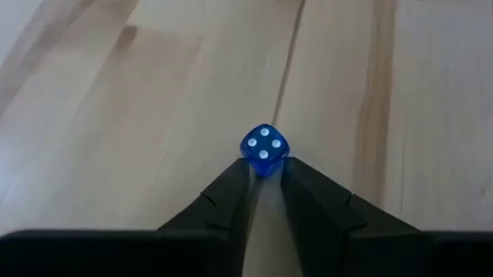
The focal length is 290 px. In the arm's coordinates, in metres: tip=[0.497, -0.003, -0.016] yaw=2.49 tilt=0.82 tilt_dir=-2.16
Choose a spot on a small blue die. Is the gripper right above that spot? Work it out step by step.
Small blue die: pixel (265, 149)
Going straight down, the gripper lands at: (269, 167)
Offset right in the picture ≈ -0.001 m
Offset up in the picture ≈ 0.004 m
Picture right, in the arm's axes = (cos(yaw), sin(yaw)) = (cos(2.49), sin(2.49)) = (-0.795, 0.606)
Picture up, in the arm's axes = (-sin(yaw), cos(yaw)) = (-0.606, -0.795)
Move = offset right × picture right + offset up × picture up = -0.001 × (-0.795, 0.606) + 0.004 × (-0.606, -0.795) = (-0.002, -0.004) m
New position = tip + move = (0.497, -0.003) + (-0.002, -0.004) = (0.495, -0.007) m
Distance to move = √((-0.002)² + (-0.004)²) = 0.004 m
Lined up (within 0.02 m)? 0.004 < 0.02, so yes
